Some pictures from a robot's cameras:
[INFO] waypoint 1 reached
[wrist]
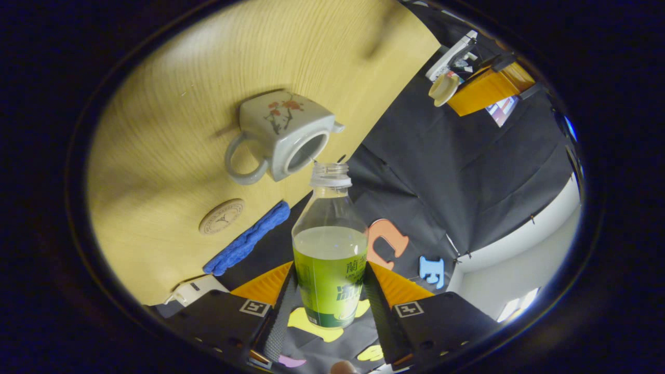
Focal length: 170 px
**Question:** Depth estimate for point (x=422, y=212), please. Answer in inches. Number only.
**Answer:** 46

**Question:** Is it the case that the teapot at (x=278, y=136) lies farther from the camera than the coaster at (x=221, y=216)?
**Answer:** Nope.

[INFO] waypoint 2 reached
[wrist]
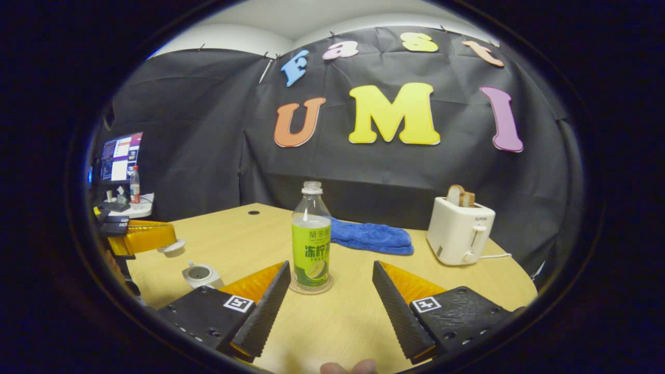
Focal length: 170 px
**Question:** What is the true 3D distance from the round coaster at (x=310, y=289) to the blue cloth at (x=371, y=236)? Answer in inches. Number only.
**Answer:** 11

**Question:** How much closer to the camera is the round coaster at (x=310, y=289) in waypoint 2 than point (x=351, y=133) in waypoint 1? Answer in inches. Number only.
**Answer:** 13

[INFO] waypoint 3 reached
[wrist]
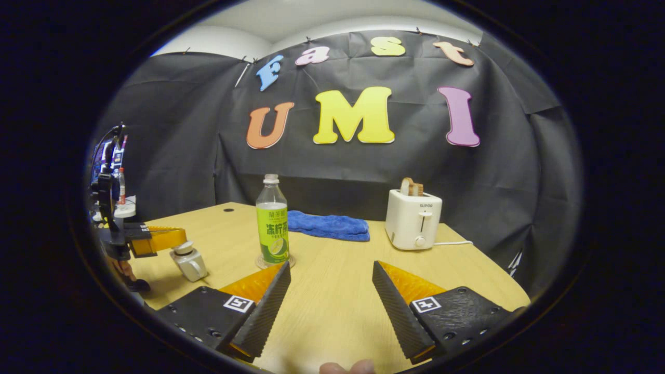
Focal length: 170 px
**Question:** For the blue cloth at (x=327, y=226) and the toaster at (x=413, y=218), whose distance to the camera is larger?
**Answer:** blue cloth

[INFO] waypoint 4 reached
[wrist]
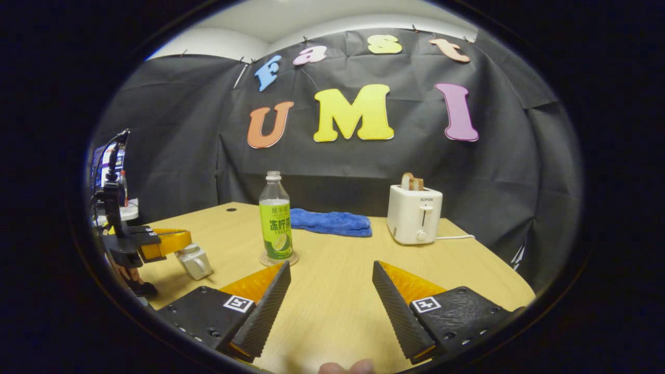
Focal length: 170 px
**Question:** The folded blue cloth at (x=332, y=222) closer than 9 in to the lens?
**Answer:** Nope.

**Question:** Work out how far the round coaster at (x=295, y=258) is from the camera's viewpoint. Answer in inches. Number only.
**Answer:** 14

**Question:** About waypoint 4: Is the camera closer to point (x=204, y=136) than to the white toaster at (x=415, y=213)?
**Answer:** Nope.

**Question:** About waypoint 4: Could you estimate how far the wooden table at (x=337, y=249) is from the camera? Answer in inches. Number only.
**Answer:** 16

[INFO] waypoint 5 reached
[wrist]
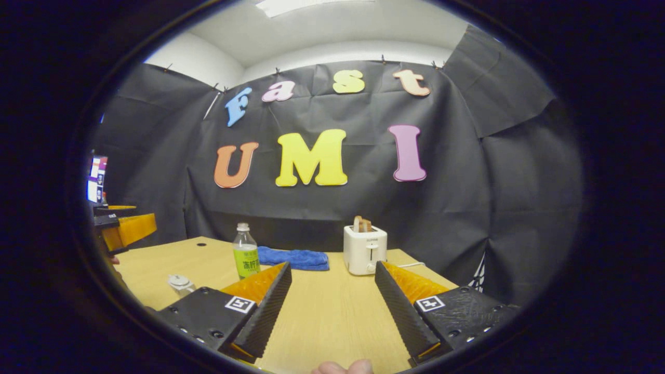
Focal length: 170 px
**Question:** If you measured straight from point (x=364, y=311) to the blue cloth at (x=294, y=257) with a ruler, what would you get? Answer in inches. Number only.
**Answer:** 16

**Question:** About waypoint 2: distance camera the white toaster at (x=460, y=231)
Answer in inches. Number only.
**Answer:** 11

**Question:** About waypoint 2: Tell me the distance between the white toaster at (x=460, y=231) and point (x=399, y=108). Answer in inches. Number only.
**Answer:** 22

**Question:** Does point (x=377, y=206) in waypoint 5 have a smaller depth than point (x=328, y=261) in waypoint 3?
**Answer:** Nope.

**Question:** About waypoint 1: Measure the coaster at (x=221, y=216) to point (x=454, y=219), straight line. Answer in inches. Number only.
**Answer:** 62

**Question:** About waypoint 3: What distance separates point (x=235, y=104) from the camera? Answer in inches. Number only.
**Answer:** 40

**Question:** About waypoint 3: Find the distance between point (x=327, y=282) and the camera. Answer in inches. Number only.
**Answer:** 11

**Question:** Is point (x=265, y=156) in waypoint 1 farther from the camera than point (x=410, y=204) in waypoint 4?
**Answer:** Nope.

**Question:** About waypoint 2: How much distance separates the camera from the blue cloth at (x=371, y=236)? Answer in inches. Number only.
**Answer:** 19

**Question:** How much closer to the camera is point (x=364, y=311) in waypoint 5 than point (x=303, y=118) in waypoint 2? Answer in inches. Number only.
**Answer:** 20

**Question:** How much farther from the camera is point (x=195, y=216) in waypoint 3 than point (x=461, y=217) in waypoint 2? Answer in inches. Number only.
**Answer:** 12

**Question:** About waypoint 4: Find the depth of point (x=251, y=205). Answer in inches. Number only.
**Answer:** 35

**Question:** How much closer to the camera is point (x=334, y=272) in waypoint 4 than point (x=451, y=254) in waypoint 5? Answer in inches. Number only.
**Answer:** 11

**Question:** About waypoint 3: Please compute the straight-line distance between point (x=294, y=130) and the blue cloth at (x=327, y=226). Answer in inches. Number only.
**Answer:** 23

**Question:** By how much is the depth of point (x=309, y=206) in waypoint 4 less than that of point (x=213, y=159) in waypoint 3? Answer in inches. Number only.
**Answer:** 10

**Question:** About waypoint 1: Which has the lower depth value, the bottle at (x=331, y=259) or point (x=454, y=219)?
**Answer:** bottle at (x=331, y=259)

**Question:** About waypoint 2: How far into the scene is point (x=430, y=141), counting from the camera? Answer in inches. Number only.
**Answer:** 20

